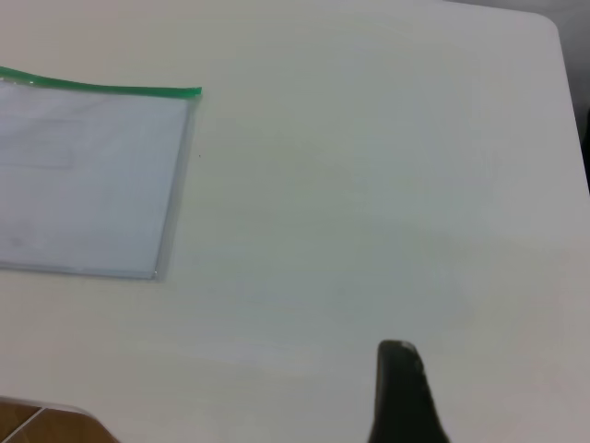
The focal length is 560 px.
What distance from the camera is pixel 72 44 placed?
62.3 centimetres

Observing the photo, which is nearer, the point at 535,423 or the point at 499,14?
the point at 535,423

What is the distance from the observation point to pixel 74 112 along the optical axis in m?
0.572

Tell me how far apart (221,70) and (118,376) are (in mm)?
341

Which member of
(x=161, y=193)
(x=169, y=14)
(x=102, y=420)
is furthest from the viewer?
(x=169, y=14)

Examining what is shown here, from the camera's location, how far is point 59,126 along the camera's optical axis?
22.10 inches

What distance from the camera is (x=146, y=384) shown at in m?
0.437

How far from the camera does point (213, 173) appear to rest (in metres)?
0.543

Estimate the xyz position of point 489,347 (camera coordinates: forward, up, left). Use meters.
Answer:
(0.466, -0.100, -0.165)

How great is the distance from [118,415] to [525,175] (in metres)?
0.432

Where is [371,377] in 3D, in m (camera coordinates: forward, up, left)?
(0.449, -0.121, -0.065)

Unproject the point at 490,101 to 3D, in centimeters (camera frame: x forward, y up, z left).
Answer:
(61.0, 13.4, -21.7)

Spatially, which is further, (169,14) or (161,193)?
(169,14)

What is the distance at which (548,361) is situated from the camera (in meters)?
0.463

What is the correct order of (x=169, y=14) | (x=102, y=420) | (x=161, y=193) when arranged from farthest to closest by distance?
(x=169, y=14), (x=161, y=193), (x=102, y=420)

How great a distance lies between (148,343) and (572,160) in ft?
1.466

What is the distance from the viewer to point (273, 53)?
633 millimetres

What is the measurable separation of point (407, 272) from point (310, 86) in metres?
0.238

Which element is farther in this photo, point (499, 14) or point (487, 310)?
point (499, 14)

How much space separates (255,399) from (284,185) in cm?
20.4

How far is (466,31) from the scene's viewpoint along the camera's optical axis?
26.34 inches

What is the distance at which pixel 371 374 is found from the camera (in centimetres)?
45.0

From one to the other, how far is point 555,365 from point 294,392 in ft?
0.703
